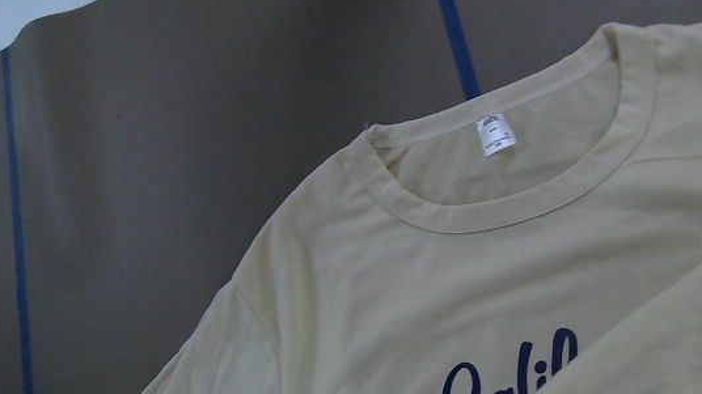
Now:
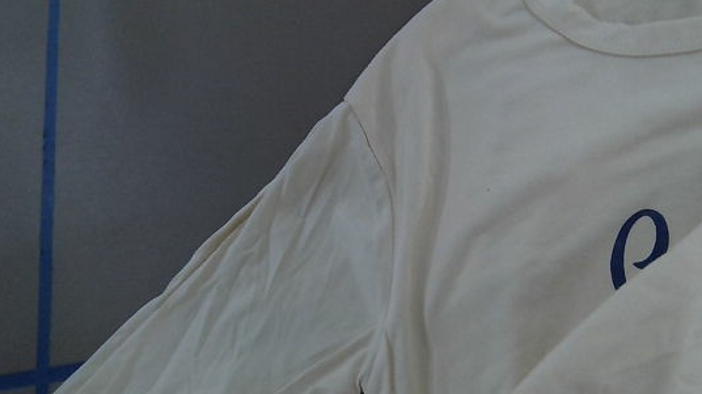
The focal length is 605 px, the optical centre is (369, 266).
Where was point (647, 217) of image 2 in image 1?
[465, 369]
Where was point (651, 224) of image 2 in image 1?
[468, 375]
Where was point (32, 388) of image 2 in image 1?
out of view
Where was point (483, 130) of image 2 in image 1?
[342, 297]
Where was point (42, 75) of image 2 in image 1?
[8, 243]
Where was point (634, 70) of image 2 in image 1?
[450, 245]
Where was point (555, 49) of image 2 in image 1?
[392, 227]
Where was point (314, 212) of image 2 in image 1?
[223, 364]
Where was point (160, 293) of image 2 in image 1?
out of view
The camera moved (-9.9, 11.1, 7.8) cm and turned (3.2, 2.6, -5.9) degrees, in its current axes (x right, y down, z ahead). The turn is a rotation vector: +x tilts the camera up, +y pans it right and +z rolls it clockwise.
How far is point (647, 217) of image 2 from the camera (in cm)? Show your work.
Same point in image 1: (465, 369)
Lens distortion: small
With the camera's turn undone = (465, 369) rotated by (-3.2, -2.6, 5.9) degrees = (425, 411)
Shift in x = 425 - 647 = -222 px
Pixels from centre = 425 - 369 = 56 px
Depth = (focal length * move right - pixels from centre * move ahead) / shift = (605 * (-9.9) - 56 * 7.8) / (-222) = (-5989.5 - 436.8) / (-222) = -6426.3 / (-222) = 28.9 cm
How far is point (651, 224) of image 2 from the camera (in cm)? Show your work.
Same point in image 1: (468, 375)
Lens distortion: small
With the camera's turn undone = (468, 375) rotated by (-3.2, -2.6, 5.9) degrees = (428, 418)
Shift in x = 428 - 651 = -223 px
Pixels from centre = 428 - 369 = 59 px
Depth = (focal length * move right - pixels from centre * move ahead) / shift = (605 * (-9.9) - 59 * 7.8) / (-223) = (-5989.5 - 460.2) / (-223) = -6449.7 / (-223) = 28.9 cm
